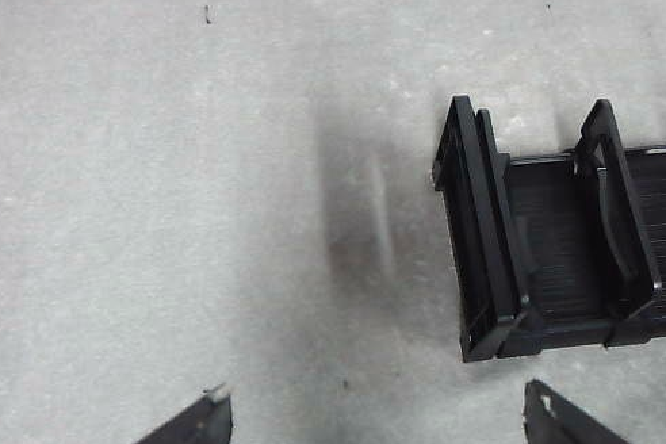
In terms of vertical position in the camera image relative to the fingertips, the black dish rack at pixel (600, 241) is further up.
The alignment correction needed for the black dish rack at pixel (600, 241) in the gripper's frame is 125 mm right and 45 mm down.
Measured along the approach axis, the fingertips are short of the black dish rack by 229 mm.
